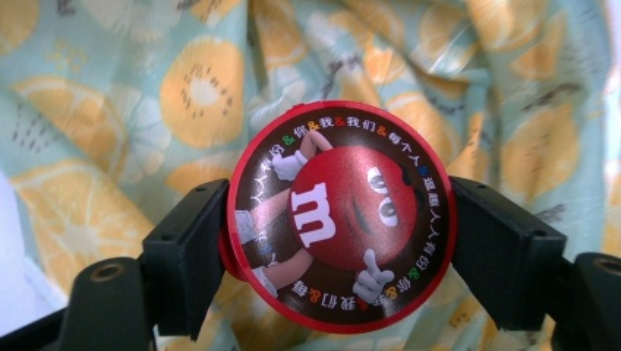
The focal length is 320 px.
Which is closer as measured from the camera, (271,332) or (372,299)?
(372,299)

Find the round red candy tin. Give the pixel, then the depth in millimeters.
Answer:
(340, 215), 87 millimeters

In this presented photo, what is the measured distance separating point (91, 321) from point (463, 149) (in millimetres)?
145

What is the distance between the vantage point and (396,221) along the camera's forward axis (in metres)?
0.088

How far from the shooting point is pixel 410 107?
170 millimetres

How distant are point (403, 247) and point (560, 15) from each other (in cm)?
12.5

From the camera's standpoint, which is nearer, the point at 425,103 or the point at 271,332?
the point at 271,332

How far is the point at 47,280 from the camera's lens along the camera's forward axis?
0.107 metres

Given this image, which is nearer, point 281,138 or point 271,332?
point 281,138

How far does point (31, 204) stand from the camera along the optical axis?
0.312ft

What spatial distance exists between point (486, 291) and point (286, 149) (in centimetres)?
6.3

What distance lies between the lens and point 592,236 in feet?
0.387

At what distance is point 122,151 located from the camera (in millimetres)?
138

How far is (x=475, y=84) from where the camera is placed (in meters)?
0.168

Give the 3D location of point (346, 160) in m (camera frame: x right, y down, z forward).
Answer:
(0.010, -0.004, 0.089)

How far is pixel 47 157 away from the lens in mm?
99

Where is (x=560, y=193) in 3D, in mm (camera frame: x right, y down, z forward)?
(97, 7, 122)

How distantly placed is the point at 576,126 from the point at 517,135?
29mm
